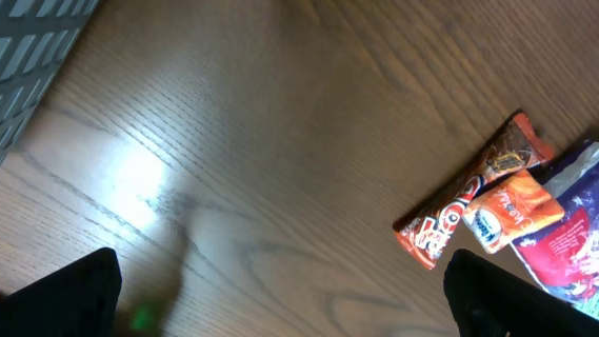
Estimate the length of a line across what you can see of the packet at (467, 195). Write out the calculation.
True size: about 16.8 cm
Edge pixels: (408, 250), (534, 134)
Size in the image = sqrt((534 - 408)^2 + (250 - 134)^2) = 171 px
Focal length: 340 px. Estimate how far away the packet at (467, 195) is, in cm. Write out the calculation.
Depth = focal length * true size / size in the image = 340 * 16.8 / 171 = 33.4 cm
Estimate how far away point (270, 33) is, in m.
0.291
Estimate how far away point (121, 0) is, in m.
0.270
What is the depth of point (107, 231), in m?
0.326
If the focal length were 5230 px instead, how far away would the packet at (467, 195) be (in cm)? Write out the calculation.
Depth = focal length * true size / size in the image = 5230 * 16.8 / 171 = 513.8 cm
